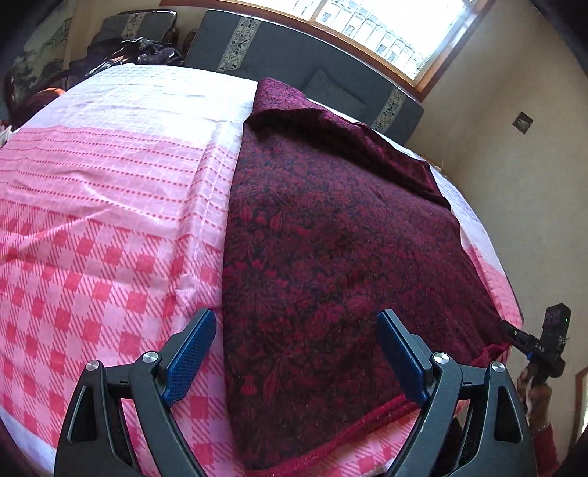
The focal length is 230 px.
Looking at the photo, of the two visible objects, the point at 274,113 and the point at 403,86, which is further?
the point at 403,86

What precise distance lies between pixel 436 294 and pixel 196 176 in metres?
0.246

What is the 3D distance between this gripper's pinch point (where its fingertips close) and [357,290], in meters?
0.054

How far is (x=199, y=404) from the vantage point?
82 mm

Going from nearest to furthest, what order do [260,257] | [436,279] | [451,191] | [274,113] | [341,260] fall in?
[260,257], [341,260], [436,279], [274,113], [451,191]

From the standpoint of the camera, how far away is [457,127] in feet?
4.293

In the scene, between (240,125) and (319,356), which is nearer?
(319,356)

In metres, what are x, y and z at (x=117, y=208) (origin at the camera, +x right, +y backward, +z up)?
(-0.124, -0.122, 0.027)

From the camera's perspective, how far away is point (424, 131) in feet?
4.435

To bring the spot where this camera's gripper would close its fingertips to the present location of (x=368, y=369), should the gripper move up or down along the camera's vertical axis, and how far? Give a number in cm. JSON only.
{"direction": "down", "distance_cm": 4.2}

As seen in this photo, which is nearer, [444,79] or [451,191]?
[451,191]

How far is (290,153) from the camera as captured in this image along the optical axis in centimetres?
23.3

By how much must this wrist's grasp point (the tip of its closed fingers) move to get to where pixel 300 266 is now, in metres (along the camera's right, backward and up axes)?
(0.004, -0.021, 0.022)

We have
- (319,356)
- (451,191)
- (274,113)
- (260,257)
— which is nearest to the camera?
(319,356)

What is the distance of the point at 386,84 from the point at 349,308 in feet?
4.547

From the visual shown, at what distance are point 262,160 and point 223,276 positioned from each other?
0.130 m

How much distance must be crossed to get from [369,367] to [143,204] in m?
0.191

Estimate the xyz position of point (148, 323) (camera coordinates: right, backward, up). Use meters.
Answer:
(-0.078, -0.098, -0.040)

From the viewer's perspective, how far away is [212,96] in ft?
0.950

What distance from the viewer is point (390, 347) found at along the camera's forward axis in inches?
3.56

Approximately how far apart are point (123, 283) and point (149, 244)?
1.24 inches

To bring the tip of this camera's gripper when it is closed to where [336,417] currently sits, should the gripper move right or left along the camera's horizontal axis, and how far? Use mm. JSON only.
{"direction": "right", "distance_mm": 23}

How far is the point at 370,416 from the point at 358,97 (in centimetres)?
136.7

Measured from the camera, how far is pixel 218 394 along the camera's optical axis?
0.300 ft

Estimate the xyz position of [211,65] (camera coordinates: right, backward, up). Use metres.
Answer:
(-0.416, -0.811, 0.911)

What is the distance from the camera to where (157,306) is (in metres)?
0.107

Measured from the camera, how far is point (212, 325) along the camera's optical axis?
0.105 metres
